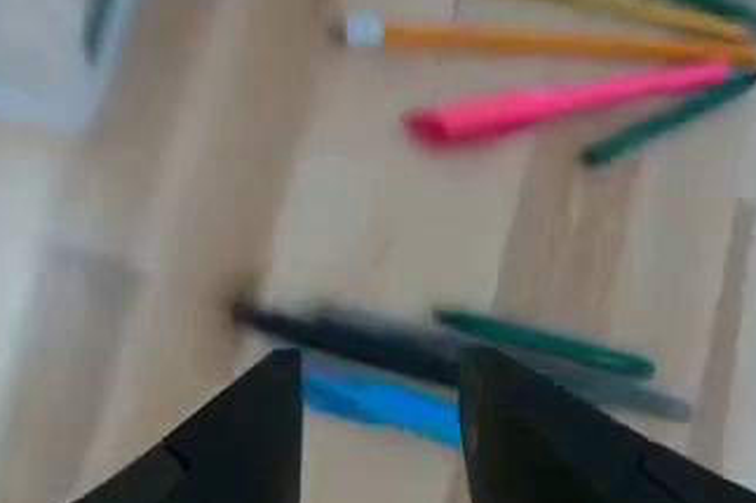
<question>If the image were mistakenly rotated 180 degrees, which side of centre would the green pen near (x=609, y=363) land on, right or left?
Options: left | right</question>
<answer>left</answer>
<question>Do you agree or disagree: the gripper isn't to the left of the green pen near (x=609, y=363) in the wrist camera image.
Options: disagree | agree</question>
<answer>disagree</answer>
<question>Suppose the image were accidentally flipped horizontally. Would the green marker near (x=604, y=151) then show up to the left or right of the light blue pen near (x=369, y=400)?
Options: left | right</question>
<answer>left</answer>
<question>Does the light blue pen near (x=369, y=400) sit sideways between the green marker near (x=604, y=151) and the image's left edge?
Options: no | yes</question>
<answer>yes</answer>
